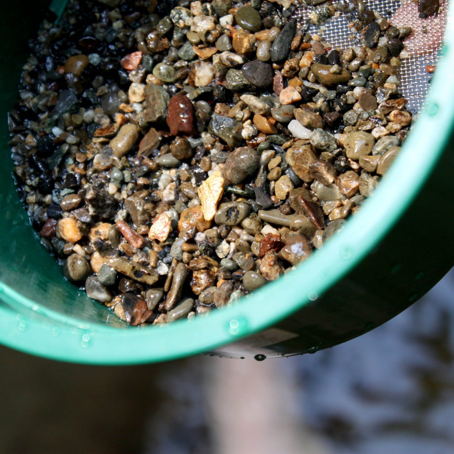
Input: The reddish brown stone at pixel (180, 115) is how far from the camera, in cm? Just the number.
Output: 18
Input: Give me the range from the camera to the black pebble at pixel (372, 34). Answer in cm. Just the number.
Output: 18
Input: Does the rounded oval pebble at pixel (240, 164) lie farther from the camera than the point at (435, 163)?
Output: yep
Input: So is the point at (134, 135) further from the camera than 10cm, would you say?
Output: yep
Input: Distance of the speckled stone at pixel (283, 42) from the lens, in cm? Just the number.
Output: 18
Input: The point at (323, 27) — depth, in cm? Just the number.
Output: 18
